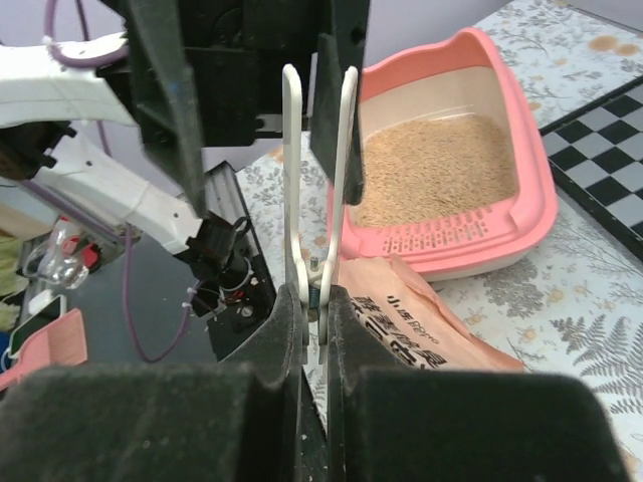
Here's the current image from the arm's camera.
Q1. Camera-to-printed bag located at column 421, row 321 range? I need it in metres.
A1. 0.378 metres

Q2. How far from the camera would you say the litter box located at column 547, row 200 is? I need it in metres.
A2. 0.437 metres

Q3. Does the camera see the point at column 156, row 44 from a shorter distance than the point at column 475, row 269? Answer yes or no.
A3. yes

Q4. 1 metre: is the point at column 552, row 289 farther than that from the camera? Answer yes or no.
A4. no

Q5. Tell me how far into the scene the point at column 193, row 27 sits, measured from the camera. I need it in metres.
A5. 0.186 metres

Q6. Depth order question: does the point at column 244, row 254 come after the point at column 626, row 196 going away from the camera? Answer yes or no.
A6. yes

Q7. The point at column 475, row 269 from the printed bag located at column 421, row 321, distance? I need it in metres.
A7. 0.134 metres

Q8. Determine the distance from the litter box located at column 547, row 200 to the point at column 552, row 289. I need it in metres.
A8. 0.111 metres

